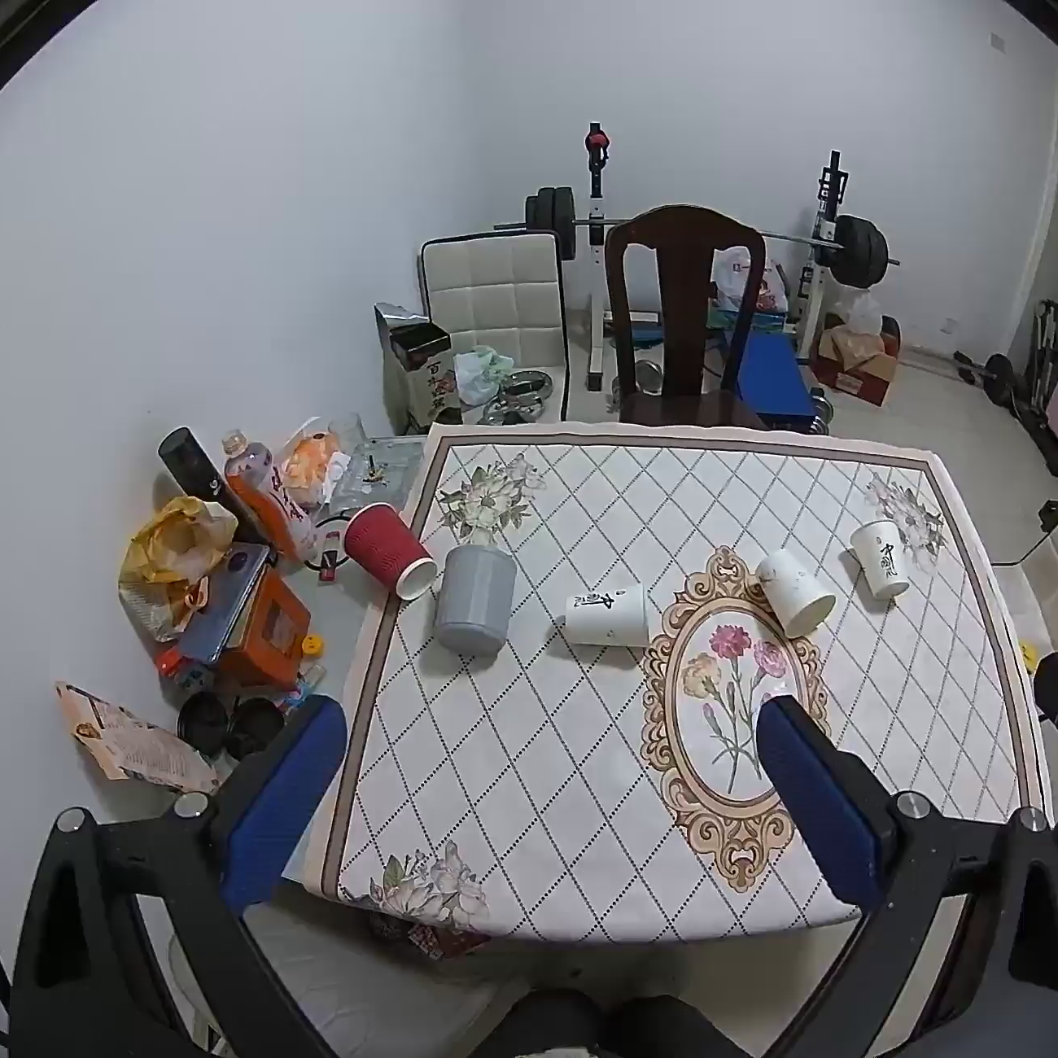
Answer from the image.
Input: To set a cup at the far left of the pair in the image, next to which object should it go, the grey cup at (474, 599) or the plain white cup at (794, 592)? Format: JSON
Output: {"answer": "the grey cup"}
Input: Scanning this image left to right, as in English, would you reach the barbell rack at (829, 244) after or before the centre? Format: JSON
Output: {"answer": "after"}
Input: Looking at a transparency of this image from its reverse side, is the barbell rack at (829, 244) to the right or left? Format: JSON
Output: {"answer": "left"}
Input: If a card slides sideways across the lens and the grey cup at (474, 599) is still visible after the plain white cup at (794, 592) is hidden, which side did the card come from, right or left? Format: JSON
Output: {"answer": "right"}
